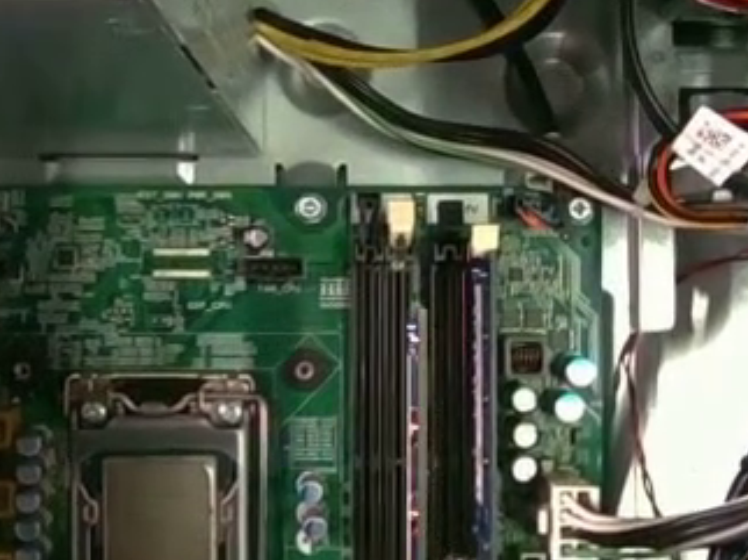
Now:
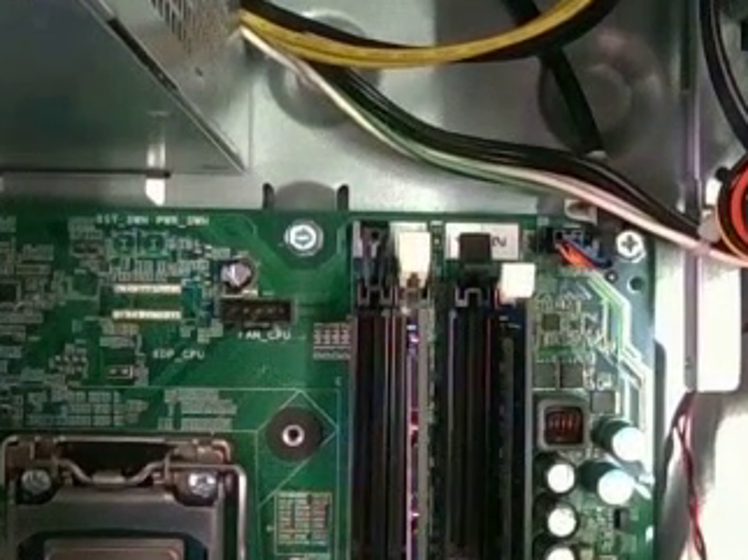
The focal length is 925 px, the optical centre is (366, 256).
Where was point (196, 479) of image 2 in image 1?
[225, 408]
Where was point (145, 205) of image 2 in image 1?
[178, 183]
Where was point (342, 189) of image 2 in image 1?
[341, 167]
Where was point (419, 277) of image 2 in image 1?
[405, 238]
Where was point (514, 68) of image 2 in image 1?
[482, 65]
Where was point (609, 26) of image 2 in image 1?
[560, 29]
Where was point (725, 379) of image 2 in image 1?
[663, 321]
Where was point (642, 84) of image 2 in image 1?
[592, 75]
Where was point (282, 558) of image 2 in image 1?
[297, 471]
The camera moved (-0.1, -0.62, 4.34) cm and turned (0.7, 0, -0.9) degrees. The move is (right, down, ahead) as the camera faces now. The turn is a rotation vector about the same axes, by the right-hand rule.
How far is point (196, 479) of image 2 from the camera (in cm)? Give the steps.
Match in image 1: (225, 408)
Lens distortion: small
With the camera's turn undone = (225, 408) rotated by (-0.7, 0, 0.9) degrees = (222, 417)
Parallax in y = 417 - 479 = -62 px
Pixels from centre = 417 - 256 = 161 px
Depth = (focal length * move down - pixels from centre * move ahead) / parallax = (925 * (-0.62) - 161 * 4.34) / (-62) = (-573.5 - 698.74) / (-62) = -1272.24 / (-62) = 20.5 cm
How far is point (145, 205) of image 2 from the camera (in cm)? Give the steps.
Match in image 1: (178, 183)
Lens distortion: small
With the camera's turn undone = (178, 183) rotated by (-0.7, 0, 0.9) degrees = (179, 191)
Parallax in x = 179 - 145 = 34 px
Pixels from centre = 179 - 366 = -187 px
Depth = (focal length * move right - pixels from centre * move ahead) / parallax = (925 * (-0.1) - (-187) * 4.34) / 34 = (-92.5 - (-811.58)) / 34 = 719.08 / 34 = 21.1 cm
